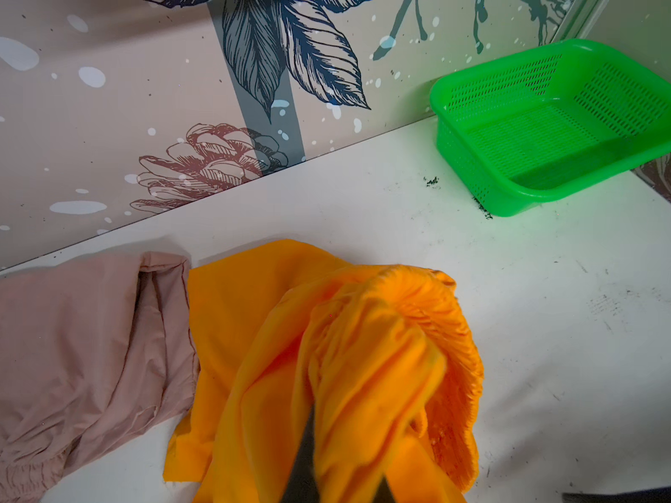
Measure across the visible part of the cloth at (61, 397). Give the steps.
Real size: about 24.8 cm
Edge pixels: (56, 266), (64, 474)
Size in the image = sqrt((64 - 56)^2 + (474 - 266)^2) = 208 px
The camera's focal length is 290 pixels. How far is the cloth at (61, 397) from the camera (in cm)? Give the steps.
Depth = focal length * real size / size in the image = 290 * 24.8 / 208 = 34.6 cm
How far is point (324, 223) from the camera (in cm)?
47.2
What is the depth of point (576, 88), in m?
0.564
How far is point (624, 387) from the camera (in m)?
0.350
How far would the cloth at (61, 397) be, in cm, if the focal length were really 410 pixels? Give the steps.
Depth = focal length * real size / size in the image = 410 * 24.8 / 208 = 48.9 cm
